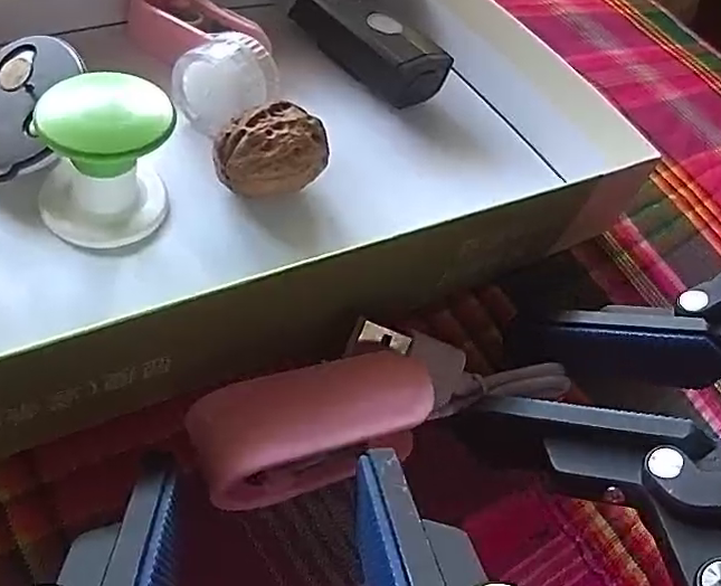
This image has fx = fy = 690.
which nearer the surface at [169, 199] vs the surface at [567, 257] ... surface at [169, 199]
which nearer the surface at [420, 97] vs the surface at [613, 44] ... surface at [420, 97]
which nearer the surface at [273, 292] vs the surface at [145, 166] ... surface at [273, 292]
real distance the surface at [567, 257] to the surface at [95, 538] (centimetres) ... 16.6
